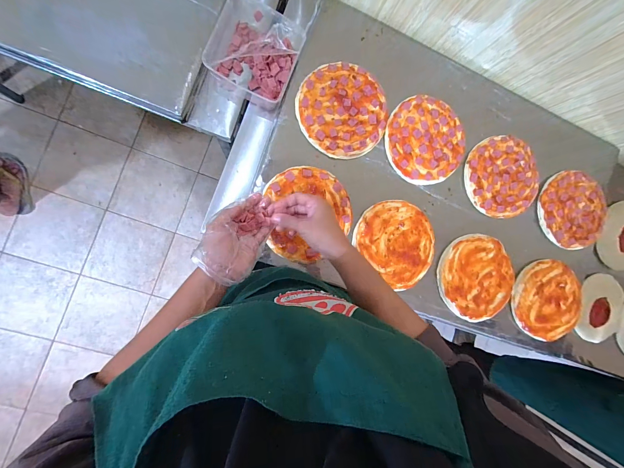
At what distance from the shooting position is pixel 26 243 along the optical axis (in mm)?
1149

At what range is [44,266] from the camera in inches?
46.35

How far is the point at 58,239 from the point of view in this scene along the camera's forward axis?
3.795 feet

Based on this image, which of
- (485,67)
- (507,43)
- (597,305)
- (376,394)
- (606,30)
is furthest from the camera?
(597,305)

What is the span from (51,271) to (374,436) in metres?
1.53

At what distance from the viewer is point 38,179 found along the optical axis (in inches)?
45.18

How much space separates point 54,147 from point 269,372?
5.042ft

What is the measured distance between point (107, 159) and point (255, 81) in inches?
39.51

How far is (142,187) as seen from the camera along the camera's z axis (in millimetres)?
1223

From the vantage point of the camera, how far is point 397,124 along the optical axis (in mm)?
608

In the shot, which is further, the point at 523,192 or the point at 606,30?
the point at 523,192

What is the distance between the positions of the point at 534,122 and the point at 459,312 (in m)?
0.54

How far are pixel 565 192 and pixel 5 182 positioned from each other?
6.389ft

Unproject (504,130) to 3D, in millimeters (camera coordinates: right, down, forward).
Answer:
(488, -263, 681)

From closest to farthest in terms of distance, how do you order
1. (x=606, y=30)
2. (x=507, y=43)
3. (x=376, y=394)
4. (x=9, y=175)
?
1. (x=376, y=394)
2. (x=606, y=30)
3. (x=507, y=43)
4. (x=9, y=175)

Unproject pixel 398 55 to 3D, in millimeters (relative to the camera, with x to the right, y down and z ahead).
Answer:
(203, -419, 630)

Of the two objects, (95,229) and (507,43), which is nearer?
(507,43)

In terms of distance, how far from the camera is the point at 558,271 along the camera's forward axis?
68.0cm

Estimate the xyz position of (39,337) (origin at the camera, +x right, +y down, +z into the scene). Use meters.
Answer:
(-1.168, 0.445, 1.154)

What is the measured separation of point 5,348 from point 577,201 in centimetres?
212.1

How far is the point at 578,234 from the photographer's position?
691mm

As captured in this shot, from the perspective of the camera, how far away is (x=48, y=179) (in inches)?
45.50

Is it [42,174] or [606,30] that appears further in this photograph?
[42,174]
